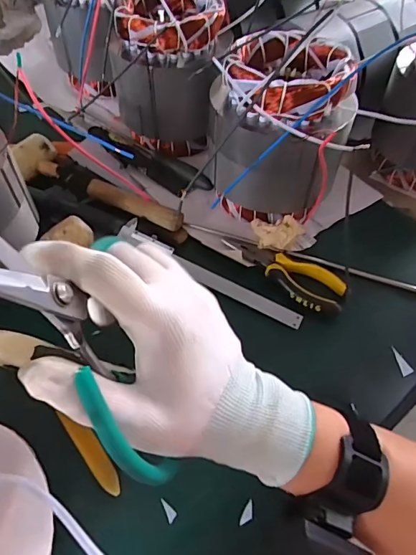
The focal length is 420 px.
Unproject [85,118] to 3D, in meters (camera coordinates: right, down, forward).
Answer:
(-0.188, -0.244, 0.647)

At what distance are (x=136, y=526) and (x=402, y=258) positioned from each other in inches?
18.38

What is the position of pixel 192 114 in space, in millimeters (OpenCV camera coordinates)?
(-21, -217, 561)

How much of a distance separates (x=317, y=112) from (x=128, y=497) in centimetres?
39.0

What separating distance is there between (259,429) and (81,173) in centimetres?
42.4

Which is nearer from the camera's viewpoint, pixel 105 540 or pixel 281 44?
pixel 105 540

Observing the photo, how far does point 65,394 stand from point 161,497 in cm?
21.7

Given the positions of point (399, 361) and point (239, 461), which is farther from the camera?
point (399, 361)

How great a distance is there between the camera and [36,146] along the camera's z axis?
0.559m

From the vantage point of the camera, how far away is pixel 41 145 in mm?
562

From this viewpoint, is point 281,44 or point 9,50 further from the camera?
point 9,50

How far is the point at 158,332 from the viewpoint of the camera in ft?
0.672

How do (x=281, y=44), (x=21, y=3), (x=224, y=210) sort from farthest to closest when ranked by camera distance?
(x=21, y=3) > (x=224, y=210) > (x=281, y=44)

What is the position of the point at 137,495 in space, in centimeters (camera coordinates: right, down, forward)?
(-6.0, 18.4, 35.6)

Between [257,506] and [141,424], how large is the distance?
20.9cm

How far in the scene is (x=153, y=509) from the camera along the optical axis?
13.86 inches

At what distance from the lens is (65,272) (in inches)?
7.81

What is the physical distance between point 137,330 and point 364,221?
0.541 metres

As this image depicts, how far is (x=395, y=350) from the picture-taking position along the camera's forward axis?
1.426 feet

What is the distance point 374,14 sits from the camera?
58.4 centimetres

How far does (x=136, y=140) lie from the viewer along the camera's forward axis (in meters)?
0.624

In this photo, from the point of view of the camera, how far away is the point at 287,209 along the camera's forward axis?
1.656 feet

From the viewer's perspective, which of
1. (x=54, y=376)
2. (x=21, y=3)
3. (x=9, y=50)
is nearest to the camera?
(x=54, y=376)
